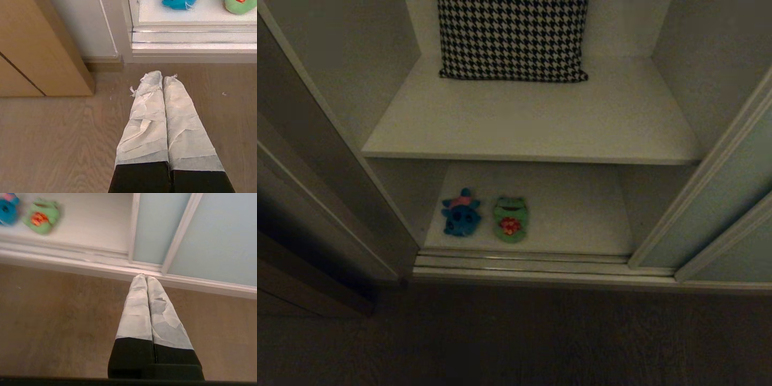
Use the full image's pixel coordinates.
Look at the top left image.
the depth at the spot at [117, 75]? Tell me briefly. 85.9 centimeters.
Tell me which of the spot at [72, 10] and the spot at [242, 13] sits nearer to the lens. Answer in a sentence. The spot at [72, 10] sits closer.
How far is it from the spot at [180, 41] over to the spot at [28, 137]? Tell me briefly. Close to 58.8 centimeters.
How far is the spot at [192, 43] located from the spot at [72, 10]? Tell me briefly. About 39.7 centimeters apart.
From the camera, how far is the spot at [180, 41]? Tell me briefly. Approximately 79.4 centimeters.
